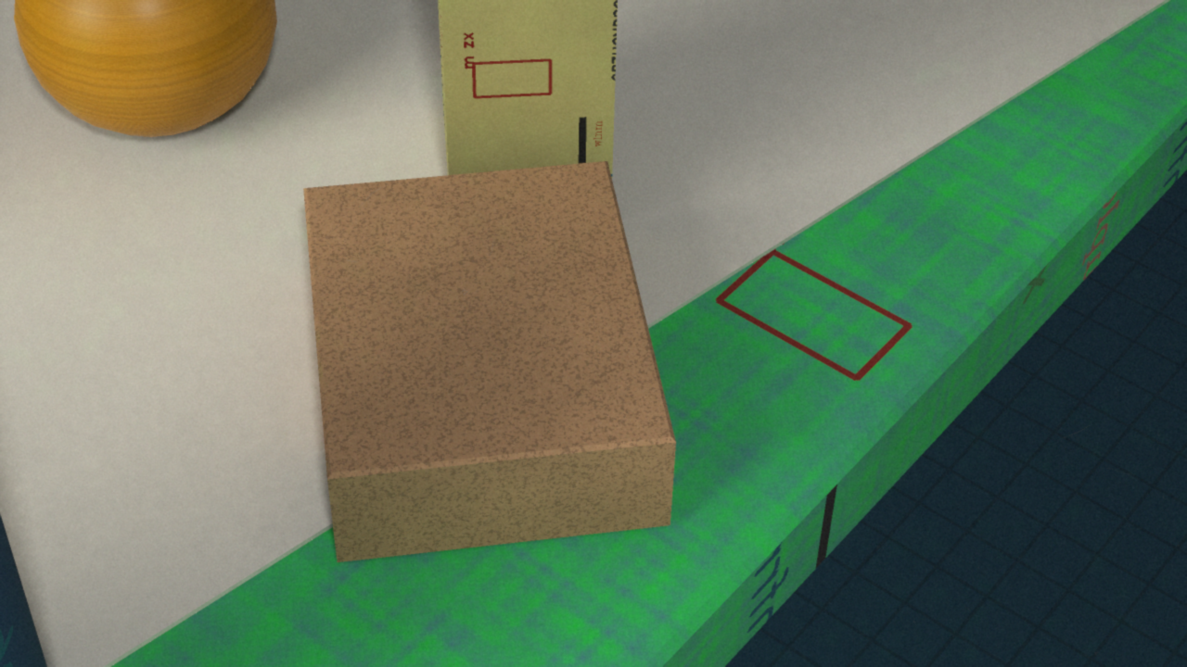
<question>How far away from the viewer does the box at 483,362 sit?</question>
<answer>396 mm.</answer>
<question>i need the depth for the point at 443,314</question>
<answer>405 mm.</answer>
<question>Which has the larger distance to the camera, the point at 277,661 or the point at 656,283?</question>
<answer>The point at 656,283.</answer>
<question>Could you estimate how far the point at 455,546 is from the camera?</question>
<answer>395 mm.</answer>
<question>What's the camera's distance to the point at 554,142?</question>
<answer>445 mm.</answer>
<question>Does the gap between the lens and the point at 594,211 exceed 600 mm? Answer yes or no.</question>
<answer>No.</answer>
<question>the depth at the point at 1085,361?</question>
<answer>1683 mm.</answer>
